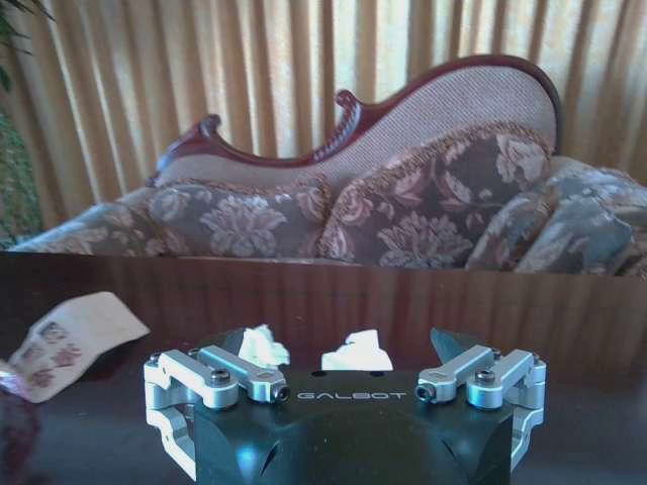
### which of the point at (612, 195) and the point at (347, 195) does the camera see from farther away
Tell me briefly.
That would be the point at (347, 195).

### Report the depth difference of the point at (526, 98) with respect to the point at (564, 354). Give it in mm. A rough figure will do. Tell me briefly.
1054 millimeters behind.

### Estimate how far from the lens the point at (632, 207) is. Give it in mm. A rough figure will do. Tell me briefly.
It's about 909 millimeters away.

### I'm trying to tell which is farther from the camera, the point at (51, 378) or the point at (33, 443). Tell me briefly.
The point at (51, 378).

